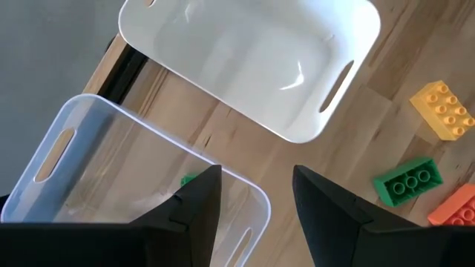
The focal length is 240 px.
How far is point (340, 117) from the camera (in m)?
0.286
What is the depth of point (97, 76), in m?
0.264
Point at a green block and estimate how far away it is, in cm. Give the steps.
Position in the image: (414, 177)
Opposite edges: (379, 194), (437, 167)
Size in pixels = √((437 - 379)² + (194 - 167)²) = 64 px
Physical size ≈ 6.9 cm
Depth = focal length · physical size / size in pixels = 240 · 6.9 / 64 = 25.9 cm
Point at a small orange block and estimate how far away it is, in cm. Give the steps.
Position in the image: (436, 103)
Opposite edges: (423, 87), (461, 134)
Size in pixels = √((461 - 423)² + (134 - 87)²) = 60 px
Physical size ≈ 6.7 cm
Depth = focal length · physical size / size in pixels = 240 · 6.7 / 60 = 26.8 cm
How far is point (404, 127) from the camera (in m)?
0.289
